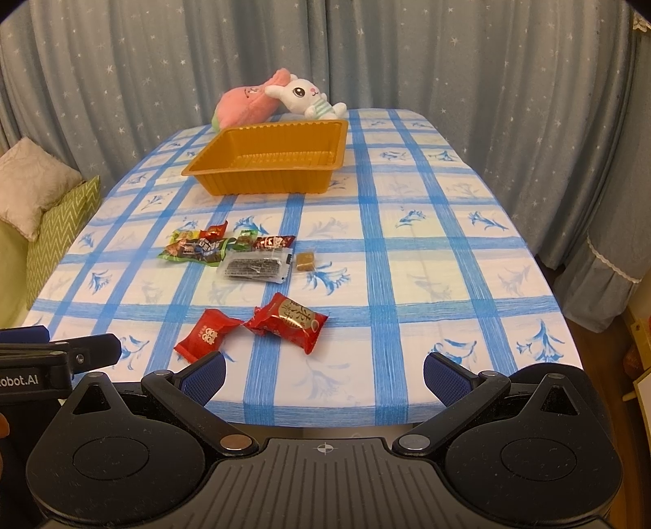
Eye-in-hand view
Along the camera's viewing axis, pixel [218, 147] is 55.3 cm out.
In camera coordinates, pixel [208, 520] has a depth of 3.4 cm.
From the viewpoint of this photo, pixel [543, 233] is 110.2 cm away.
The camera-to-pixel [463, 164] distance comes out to 54.7 cm.
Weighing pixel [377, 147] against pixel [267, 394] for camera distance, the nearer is pixel [267, 394].
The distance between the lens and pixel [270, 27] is 65.7 cm.
